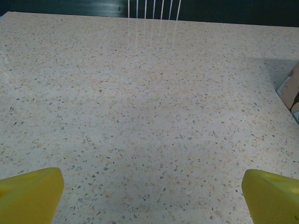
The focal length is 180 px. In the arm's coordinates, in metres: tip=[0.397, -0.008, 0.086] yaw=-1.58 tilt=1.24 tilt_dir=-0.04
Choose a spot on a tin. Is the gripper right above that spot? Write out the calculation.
Tin: at (292, 89)
Where the gripper would land: (143, 216)
Gap right in the image ≈ 0.192 m
Gap up in the image ≈ 0.150 m
Image right, in the arm's axes = (cos(yaw), sin(yaw)) = (cos(-1.58), sin(-1.58)) = (-0.009, -1.000)
Image up, in the arm's axes = (-sin(yaw), cos(yaw)) = (1.000, -0.009)
Move = gap right · image right + gap up · image up = 0.192 · (-0.009, -1.000) + 0.150 · (1.000, -0.009) = (0.148, -0.193) m
Goal = tip + move = (0.397, -0.008) + (0.148, -0.193) = (0.545, -0.201) m
Distance to move = √(0.148² + (-0.193)²) = 0.243 m
Lined up (within 0.02 m)? 0.243 ≥ 0.02, so no
